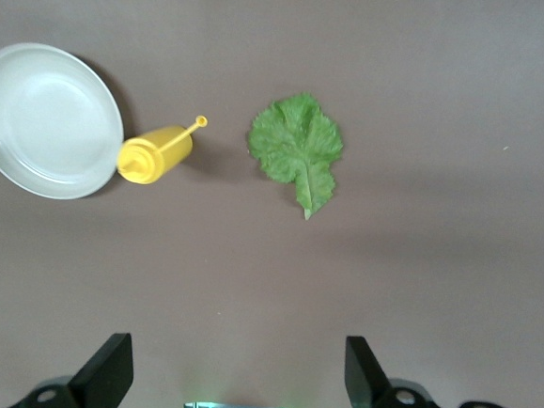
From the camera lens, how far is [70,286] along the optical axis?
576 mm

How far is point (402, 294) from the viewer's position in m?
0.571

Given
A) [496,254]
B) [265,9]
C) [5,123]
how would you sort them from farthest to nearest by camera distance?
[496,254], [5,123], [265,9]

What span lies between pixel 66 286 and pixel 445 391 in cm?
67.0

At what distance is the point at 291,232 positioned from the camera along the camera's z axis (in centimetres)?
54.1

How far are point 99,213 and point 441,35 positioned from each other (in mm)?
525

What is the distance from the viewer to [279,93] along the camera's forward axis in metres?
0.480

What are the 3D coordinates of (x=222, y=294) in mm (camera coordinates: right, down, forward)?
(-80, 145, 576)

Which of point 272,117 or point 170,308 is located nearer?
point 272,117

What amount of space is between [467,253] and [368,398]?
19.96 inches

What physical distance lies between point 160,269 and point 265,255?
0.548 ft

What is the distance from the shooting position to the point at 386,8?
447mm

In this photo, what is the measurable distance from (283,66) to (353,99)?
0.101 meters

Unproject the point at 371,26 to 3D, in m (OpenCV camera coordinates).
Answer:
(0.123, -0.219, 0.453)

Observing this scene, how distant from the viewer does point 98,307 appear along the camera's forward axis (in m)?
0.588

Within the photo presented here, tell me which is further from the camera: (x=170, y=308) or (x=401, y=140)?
(x=170, y=308)

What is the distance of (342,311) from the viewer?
0.583 meters

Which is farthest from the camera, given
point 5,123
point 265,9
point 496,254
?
point 496,254

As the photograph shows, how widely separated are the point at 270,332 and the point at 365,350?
0.492 meters

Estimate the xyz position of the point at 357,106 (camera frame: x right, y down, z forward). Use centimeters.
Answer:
(11.3, -12.8, 48.4)

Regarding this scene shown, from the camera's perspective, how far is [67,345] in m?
0.613

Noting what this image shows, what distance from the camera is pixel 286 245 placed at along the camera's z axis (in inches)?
21.55

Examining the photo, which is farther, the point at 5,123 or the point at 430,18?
the point at 5,123
